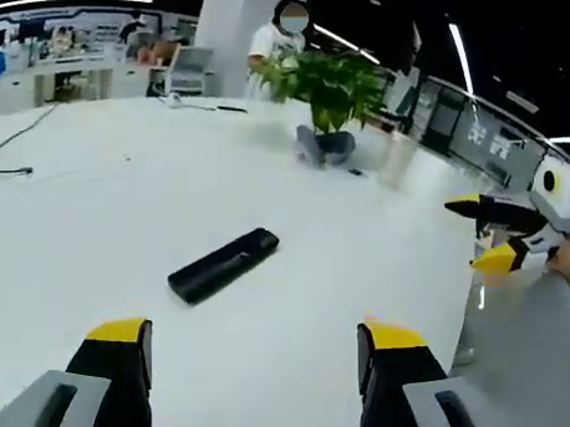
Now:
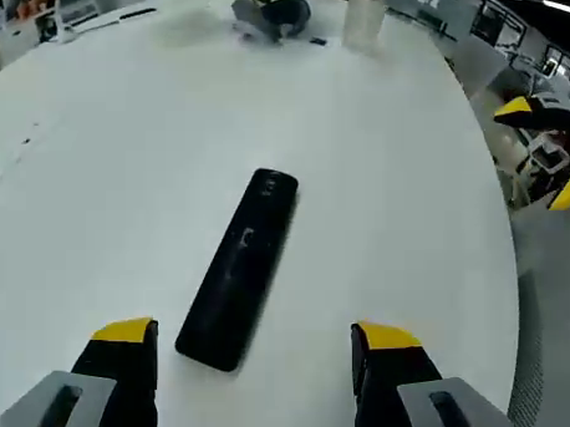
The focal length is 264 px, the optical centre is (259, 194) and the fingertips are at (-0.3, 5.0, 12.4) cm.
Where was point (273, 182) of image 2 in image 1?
[264, 236]
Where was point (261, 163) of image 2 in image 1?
[265, 228]
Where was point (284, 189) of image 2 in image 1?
[269, 241]
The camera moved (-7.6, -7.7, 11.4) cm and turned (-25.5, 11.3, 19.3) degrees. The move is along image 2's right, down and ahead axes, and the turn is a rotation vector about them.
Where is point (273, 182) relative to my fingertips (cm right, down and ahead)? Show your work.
Match in image 1: (264, 236)
Lens distortion: small
Without the rotation = (264, 236) rotated by (25.5, -11.3, -19.3) degrees = (205, 123)
Parallax in x = 205 - 273 = -68 px
Pixels from centre = 205 - 259 = -54 px
Depth = (focal length * move right - pixels from centre * move ahead) / parallax = (264 * (-7.6) - (-54) * 11.4) / (-68) = (-2006.4 - (-615.6)) / (-68) = -1390.8 / (-68) = 20.5 cm
Right of the camera = (x - centre x) * depth / focal length = (273 - 259) * 20.5 / 264 = 1.1 cm
Down from the camera = (y - centre y) * depth / focal length = (182 - 194) * 20.5 / 264 = -0.9 cm
From the fingertips = (right, down, depth) - fingertips = (1.1, -0.9, 20.5) - (-0.3, 5.0, 12.4) = (1.4, -5.9, 8.1) cm
Between the fingers? no
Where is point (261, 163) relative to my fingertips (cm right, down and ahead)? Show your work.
Match in image 1: (265, 228)
Lens distortion: small
Without the rotation = (265, 228) rotated by (25.5, -11.3, -19.3) degrees = (203, 114)
Parallax in x = 203 - 261 = -58 px
Pixels from centre = 203 - 259 = -56 px
Depth = (focal length * move right - pixels from centre * move ahead) / parallax = (264 * (-7.6) - (-56) * 11.4) / (-58) = (-2006.4 - (-638.4)) / (-58) = -1368 / (-58) = 23.6 cm
Right of the camera = (x - centre x) * depth / focal length = (261 - 259) * 23.6 / 264 = 0.2 cm
Down from the camera = (y - centre y) * depth / focal length = (163 - 194) * 23.6 / 264 = -2.8 cm
From the fingertips = (right, down, depth) - fingertips = (0.2, -2.8, 23.6) - (-0.3, 5.0, 12.4) = (0.5, -7.8, 11.2) cm
Between the fingers? no
